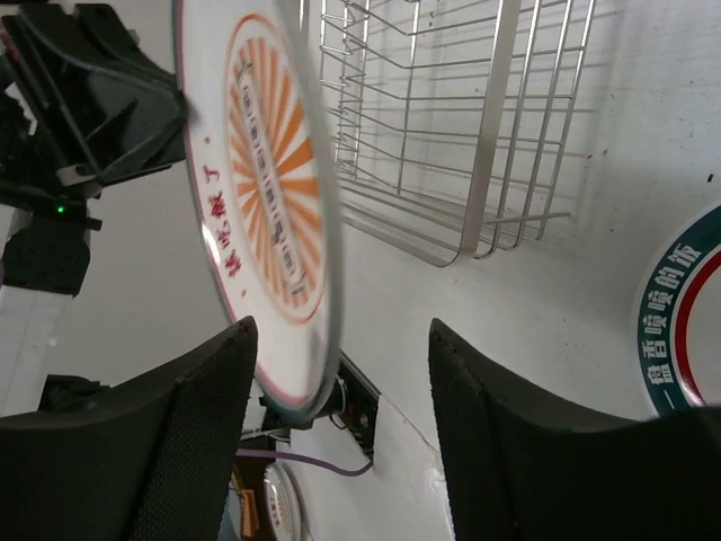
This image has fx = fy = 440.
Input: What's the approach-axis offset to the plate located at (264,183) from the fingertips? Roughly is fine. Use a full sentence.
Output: Along the tool axis, the plate located at (264,183) sits beyond the tool tip by 0.05m.
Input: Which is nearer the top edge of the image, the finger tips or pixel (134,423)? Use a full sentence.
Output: The finger tips are nearer the top of the image than pixel (134,423).
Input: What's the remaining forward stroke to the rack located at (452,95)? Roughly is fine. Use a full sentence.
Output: In the pointing direction, the distance still to close between the jaws and the rack is 0.33m.
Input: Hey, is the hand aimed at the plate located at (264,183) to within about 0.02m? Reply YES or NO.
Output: NO
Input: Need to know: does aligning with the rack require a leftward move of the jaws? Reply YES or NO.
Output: NO
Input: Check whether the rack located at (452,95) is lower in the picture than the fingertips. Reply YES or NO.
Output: NO.
